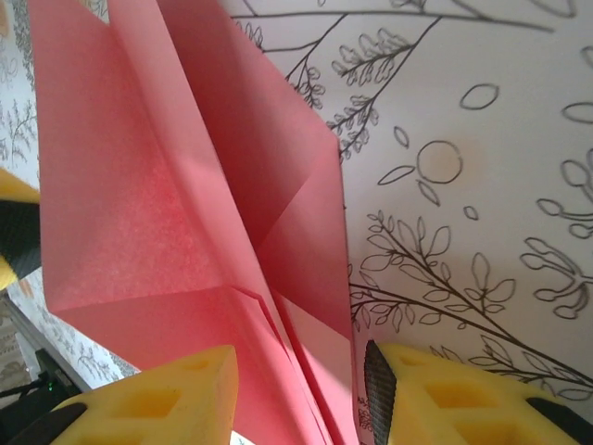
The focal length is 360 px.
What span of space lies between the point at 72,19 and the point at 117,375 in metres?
0.261

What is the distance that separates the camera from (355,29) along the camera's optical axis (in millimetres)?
76

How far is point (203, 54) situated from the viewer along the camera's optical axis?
4.07 inches

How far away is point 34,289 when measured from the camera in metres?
0.407

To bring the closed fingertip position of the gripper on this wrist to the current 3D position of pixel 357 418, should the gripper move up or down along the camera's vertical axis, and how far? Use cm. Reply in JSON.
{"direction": "down", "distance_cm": 2.4}

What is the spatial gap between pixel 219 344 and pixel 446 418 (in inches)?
3.04

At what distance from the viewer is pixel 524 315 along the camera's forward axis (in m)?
0.070

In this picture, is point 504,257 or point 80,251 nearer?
point 504,257

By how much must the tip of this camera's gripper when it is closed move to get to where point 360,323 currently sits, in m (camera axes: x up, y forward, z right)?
(0.008, 0.005, 0.016)

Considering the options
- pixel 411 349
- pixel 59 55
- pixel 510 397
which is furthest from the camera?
pixel 59 55

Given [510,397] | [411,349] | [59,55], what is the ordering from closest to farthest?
[510,397] < [411,349] < [59,55]

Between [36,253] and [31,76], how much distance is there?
0.164 metres

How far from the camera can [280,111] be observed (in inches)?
3.70

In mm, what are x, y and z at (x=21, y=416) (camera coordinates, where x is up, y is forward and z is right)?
(-216, 398, -308)

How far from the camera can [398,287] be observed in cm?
8.7

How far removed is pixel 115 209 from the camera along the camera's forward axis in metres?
0.108

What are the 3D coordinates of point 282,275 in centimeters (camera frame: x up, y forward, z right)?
(-1.6, 10.6, -0.5)

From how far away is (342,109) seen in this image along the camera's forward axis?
8.3cm

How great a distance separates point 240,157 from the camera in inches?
4.12

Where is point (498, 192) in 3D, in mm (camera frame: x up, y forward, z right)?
(6, 67, 37)

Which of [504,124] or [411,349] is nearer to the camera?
[504,124]

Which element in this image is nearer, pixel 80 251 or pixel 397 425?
pixel 397 425

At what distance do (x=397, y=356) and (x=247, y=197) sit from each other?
0.059 m

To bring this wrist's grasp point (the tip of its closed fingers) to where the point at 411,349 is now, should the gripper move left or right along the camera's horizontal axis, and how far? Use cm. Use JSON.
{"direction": "right", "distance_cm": 2.5}

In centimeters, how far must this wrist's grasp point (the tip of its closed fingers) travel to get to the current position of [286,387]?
2.9

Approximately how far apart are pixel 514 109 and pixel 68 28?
0.124 metres
